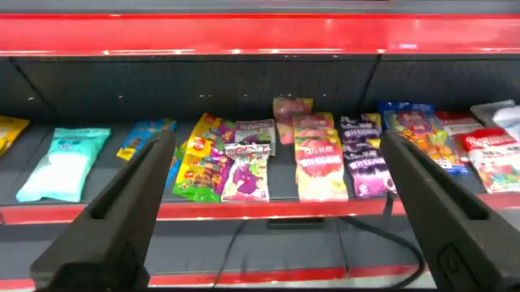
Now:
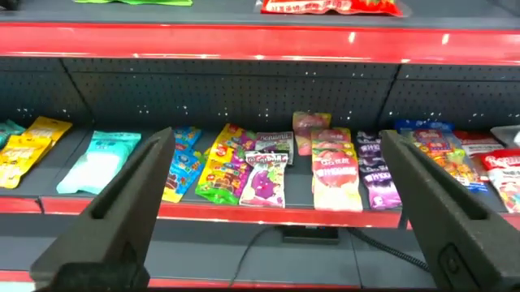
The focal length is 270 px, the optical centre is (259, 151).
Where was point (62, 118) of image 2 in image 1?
[17, 114]
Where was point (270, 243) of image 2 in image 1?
[256, 231]
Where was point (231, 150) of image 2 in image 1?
[209, 143]
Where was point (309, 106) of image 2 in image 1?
[289, 90]
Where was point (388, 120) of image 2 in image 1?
[371, 102]
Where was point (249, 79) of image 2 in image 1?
[224, 66]
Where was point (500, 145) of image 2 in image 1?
[480, 124]
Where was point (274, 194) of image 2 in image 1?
[257, 188]
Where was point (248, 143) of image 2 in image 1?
[227, 134]
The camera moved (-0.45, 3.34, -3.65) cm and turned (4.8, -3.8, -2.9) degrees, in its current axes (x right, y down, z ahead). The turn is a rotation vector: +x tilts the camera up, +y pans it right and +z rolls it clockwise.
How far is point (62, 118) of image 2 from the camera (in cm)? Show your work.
In image 1: (17, 114)
Lens distortion: small
Corrected for the turn = (17, 114) rotated by (-4.8, 3.8, 2.9) degrees = (51, 127)
Shift in x = 51 - 62 = -11 px
Pixels from centre = 51 - 259 = -208 px
Depth = (focal length * move right - pixels from centre * move ahead) / shift = (270 * (-0.45) - (-208) * (-3.65)) / (-11) = (-121.5 - 759.2) / (-11) = -880.7 / (-11) = 80.1 cm
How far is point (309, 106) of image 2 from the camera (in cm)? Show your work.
In image 1: (289, 90)
Lens distortion: small
Corrected for the turn = (289, 90) rotated by (-4.8, 3.8, 2.9) degrees = (309, 115)
Shift in y = 115 - 106 = 9 px, too small to triangulate
Estimated depth ~ 76.4 cm
